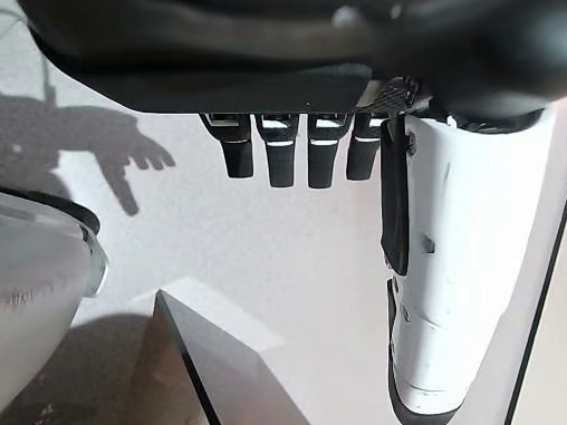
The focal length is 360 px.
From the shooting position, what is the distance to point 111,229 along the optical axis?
60.3 centimetres

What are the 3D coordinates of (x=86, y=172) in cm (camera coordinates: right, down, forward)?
(-30.0, -6.2, 57.7)

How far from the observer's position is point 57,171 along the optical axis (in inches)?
21.86

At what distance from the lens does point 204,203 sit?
27.25 inches

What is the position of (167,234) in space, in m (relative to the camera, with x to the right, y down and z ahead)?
(-0.203, 0.040, 0.658)

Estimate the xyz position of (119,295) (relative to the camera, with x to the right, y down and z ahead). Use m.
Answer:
(-0.269, 0.136, 0.620)

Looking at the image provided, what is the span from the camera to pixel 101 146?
585 mm

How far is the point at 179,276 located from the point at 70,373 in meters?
0.212

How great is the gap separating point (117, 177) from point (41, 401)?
13.81 inches

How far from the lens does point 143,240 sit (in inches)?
24.99

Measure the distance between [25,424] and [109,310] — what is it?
18.6 cm

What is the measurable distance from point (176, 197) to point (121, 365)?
0.295 metres

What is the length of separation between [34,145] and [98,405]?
41.8 cm

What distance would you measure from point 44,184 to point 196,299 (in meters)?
0.314

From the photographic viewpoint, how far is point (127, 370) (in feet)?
2.084

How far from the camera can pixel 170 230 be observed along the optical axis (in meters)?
0.660

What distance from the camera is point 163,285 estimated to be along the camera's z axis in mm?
662

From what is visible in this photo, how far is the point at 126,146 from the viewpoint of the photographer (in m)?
0.606
